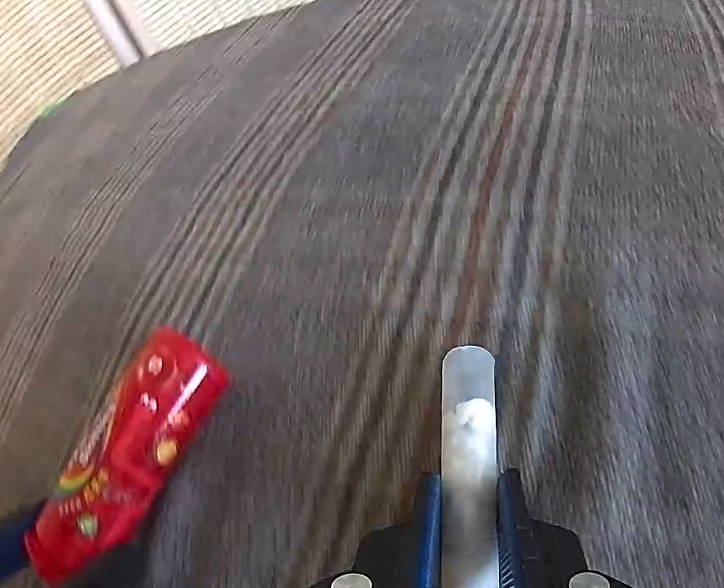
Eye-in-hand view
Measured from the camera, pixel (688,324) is 0.127 m away.
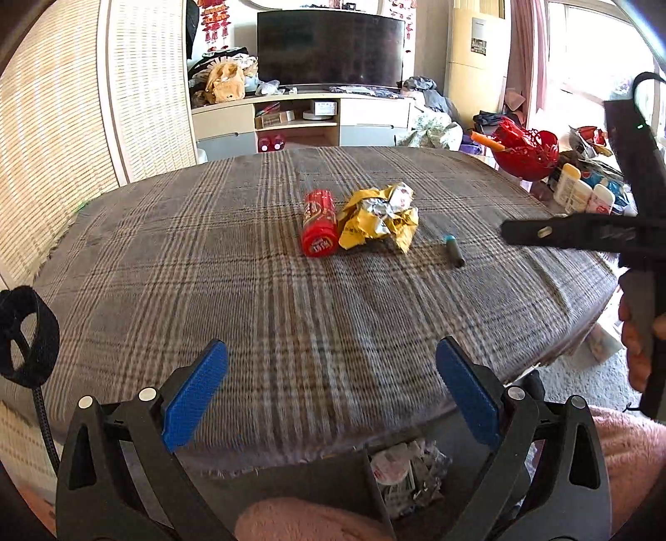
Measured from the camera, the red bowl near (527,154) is 0.433 m away.
